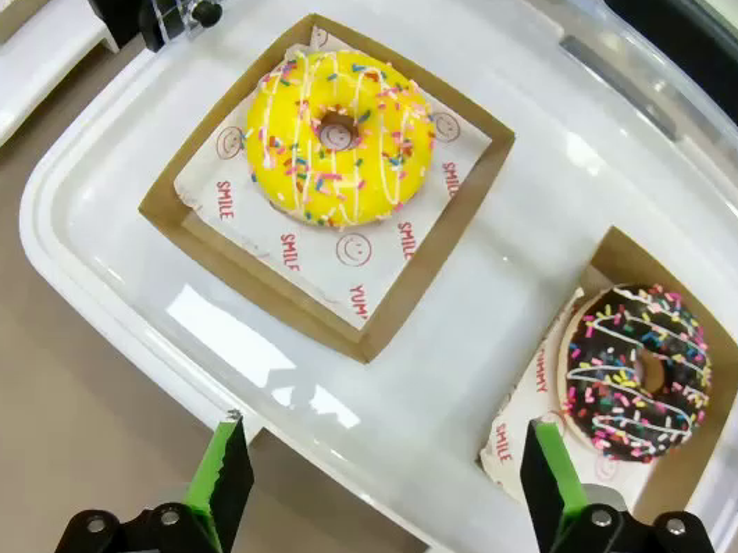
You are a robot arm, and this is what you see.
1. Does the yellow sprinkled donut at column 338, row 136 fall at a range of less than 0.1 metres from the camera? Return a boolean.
false
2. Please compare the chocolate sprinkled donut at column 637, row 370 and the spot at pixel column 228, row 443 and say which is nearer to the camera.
the spot at pixel column 228, row 443
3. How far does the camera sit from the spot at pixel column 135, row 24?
approximately 0.257 metres
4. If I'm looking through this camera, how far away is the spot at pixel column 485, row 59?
approximately 0.287 metres
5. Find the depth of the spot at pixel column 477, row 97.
approximately 0.281 metres
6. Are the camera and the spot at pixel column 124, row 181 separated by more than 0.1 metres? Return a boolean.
true
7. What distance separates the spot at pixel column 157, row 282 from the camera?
approximately 0.234 metres
